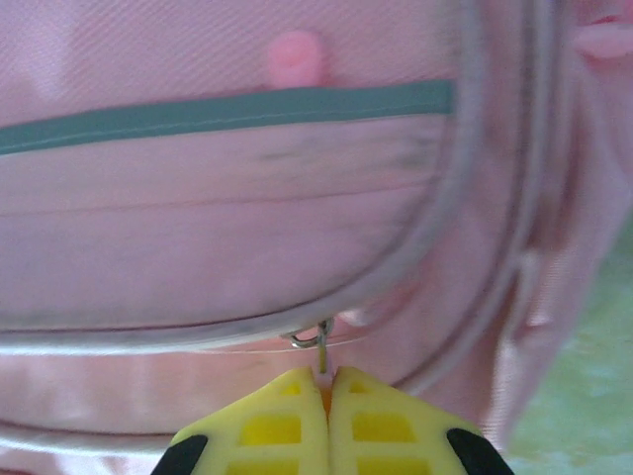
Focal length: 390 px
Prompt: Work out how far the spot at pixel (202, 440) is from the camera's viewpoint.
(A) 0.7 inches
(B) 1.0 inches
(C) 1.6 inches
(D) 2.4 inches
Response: D

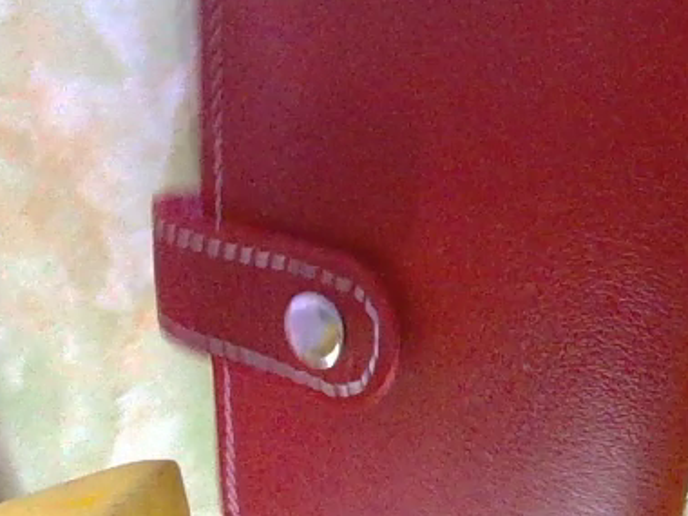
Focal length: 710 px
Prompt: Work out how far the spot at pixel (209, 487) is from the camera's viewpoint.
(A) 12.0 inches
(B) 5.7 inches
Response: B

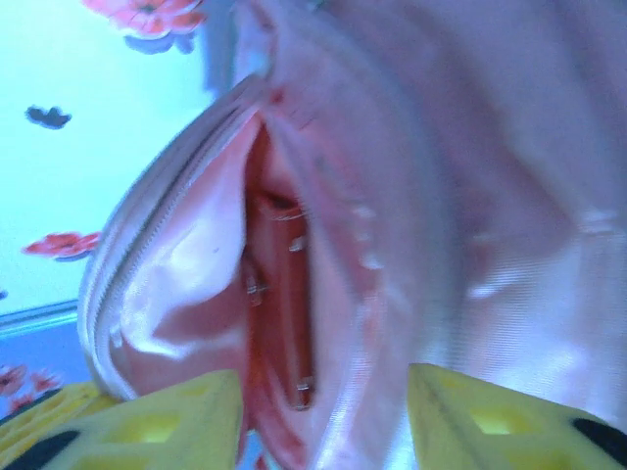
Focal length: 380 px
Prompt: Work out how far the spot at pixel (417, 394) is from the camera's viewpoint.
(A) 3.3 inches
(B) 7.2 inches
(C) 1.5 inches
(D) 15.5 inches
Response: A

